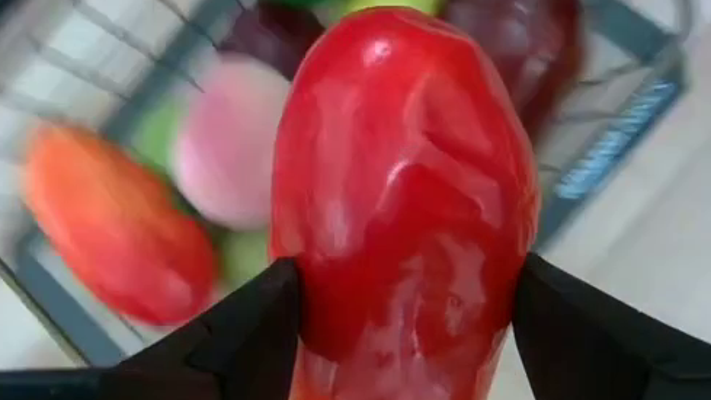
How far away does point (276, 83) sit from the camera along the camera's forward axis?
223mm

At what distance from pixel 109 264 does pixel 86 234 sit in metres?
0.016

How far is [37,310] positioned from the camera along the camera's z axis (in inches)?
13.49

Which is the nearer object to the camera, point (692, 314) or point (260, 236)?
point (260, 236)

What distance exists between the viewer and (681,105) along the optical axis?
0.284 meters

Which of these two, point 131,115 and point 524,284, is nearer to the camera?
point 524,284

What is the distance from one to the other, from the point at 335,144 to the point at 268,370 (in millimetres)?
42

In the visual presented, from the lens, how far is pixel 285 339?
0.088 meters

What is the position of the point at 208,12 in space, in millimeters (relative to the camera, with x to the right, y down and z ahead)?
(-106, -135, 337)

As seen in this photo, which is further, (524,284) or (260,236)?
(260,236)

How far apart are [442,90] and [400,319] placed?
1.71 inches

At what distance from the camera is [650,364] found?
5.9 cm

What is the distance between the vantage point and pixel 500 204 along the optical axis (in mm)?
89

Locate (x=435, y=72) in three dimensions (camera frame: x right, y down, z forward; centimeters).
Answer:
(1.4, -2.3, 8.5)

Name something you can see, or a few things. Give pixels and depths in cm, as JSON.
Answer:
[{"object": "red fruit", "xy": [403, 207], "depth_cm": 8.4}]

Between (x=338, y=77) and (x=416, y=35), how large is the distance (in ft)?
0.055

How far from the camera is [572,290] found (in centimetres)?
8.5

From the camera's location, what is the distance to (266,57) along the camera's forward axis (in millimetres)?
265
